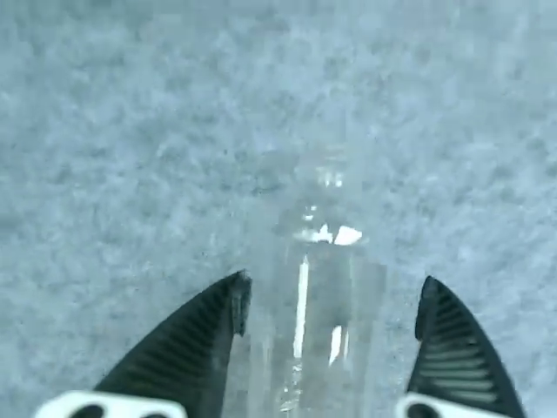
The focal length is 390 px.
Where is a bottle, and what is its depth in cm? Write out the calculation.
Position in the image: (312, 335)
Endpoints: (269, 280), (383, 295)
Span in the image = √((383 - 269)² + (295 - 280)²) = 115 px
Physical span ≈ 4.3 cm
Distance from the camera = focal length × physical span / span in the image = 390 × 4.3 / 115 = 14.6 cm
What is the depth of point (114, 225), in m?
0.14
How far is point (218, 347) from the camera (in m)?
0.10
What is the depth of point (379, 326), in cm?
15.1
